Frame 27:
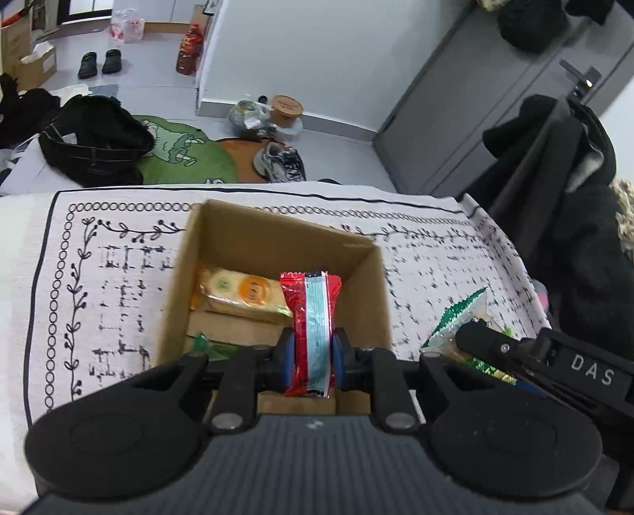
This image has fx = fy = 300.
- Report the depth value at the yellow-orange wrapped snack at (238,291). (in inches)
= 10.0
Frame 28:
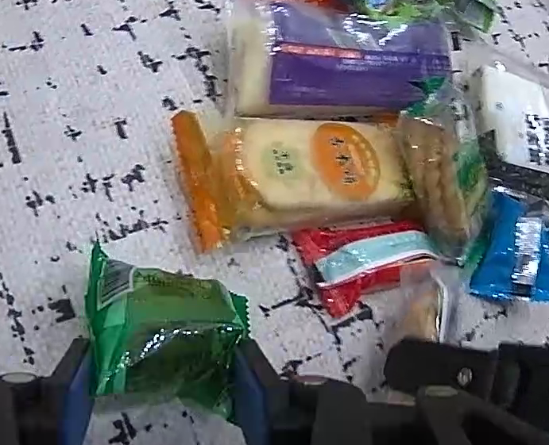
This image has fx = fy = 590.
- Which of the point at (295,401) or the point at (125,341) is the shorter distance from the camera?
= point at (295,401)
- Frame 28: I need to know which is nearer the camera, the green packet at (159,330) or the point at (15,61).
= green packet at (159,330)
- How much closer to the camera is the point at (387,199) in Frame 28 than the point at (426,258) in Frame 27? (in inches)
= 6.8
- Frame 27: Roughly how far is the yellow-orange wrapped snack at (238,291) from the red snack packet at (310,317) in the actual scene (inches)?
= 5.3
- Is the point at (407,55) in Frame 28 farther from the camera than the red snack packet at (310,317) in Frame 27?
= Yep
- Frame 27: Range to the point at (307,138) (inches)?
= 50.6
